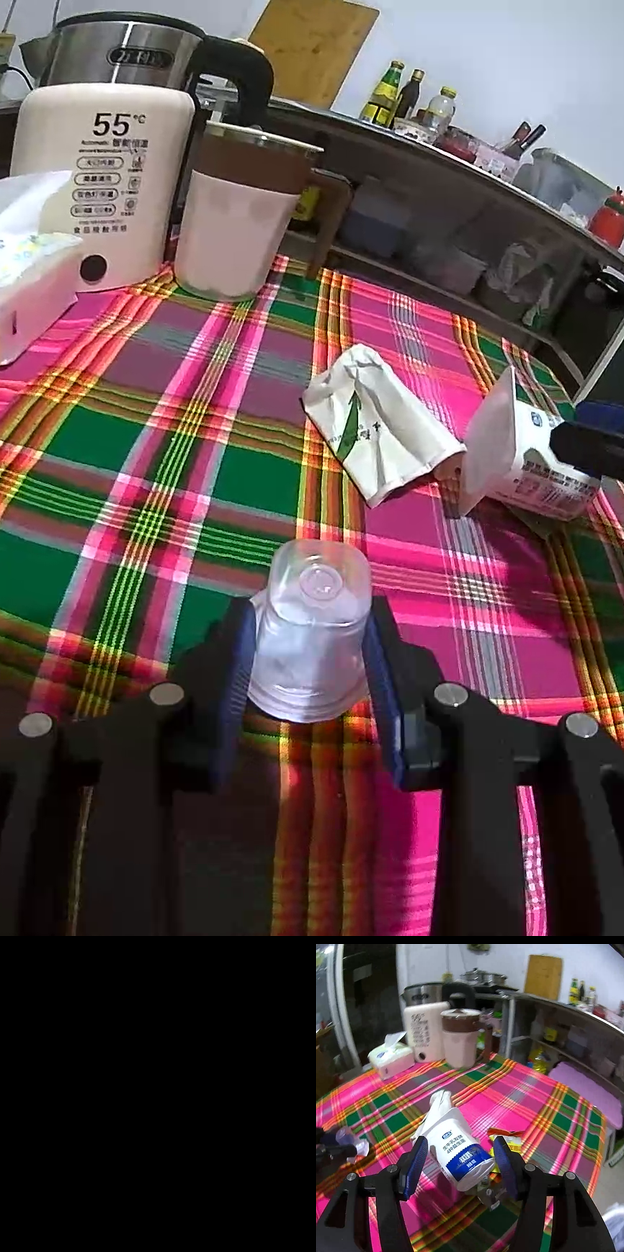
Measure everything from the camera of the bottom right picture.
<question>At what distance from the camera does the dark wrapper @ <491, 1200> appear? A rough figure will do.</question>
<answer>About 12 cm.</answer>
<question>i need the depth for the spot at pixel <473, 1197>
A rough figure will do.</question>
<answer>About 14 cm.</answer>
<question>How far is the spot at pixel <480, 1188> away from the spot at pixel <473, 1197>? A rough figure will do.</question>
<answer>About 2 cm.</answer>
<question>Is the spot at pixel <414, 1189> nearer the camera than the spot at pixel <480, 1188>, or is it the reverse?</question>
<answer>The spot at pixel <414, 1189>.</answer>
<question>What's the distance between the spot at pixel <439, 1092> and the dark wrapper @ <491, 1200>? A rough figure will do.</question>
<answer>About 16 cm.</answer>
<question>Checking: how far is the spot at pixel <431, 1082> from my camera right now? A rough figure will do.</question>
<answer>About 30 cm.</answer>
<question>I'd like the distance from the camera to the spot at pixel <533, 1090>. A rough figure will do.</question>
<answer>About 29 cm.</answer>
